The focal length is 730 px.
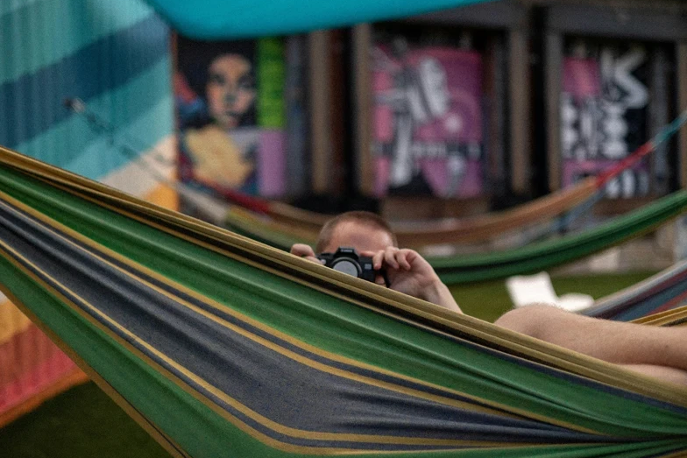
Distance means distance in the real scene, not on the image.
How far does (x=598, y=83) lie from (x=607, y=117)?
0.31 meters

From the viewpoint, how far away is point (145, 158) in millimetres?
3068

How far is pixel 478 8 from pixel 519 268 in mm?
3504

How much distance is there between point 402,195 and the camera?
5475mm

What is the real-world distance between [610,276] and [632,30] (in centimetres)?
229

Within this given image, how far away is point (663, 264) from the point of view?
5.80 m

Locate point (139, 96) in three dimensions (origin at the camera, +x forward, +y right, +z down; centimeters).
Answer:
(304, -85, -55)

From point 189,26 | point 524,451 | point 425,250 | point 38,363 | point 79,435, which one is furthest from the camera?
point 425,250

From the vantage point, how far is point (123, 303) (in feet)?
3.00

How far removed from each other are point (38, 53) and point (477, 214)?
13.9 feet

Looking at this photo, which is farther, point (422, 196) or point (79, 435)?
point (422, 196)

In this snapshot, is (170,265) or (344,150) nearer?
(170,265)

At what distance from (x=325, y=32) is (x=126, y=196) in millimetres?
4265

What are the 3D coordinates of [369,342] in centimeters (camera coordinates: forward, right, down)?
(88, 3, 14)

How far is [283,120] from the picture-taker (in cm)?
501

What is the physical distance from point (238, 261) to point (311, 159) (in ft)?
13.9

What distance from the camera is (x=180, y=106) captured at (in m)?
4.71

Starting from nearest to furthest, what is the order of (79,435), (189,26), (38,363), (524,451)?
(524,451) < (79,435) < (38,363) < (189,26)

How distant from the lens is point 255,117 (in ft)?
16.2

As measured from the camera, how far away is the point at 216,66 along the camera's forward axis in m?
4.77

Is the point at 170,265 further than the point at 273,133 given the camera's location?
No

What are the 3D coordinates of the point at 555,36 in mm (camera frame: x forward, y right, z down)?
(5823, 1704, -1546)

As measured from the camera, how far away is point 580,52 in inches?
241
